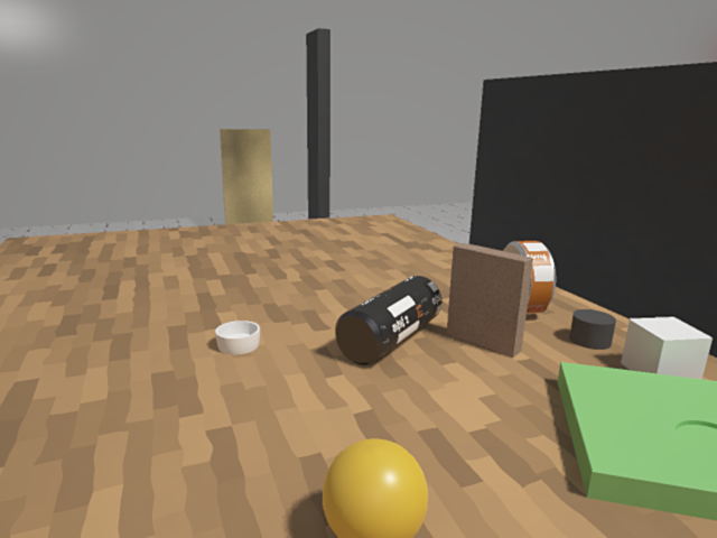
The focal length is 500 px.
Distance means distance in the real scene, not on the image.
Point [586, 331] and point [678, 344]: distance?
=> approx. 8.9 cm
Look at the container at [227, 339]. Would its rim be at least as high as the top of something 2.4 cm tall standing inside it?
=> nope
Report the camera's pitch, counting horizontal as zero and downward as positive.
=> approx. 18°
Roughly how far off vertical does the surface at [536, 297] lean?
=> approx. 13°
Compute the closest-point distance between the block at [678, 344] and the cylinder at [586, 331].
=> approx. 2.8 cm
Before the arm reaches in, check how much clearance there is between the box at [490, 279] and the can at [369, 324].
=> approx. 1.5 cm
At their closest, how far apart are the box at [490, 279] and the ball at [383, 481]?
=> approx. 22.9 cm
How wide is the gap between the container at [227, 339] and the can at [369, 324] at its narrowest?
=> approx. 7.8 cm
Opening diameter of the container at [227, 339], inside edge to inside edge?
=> approx. 3.9 cm
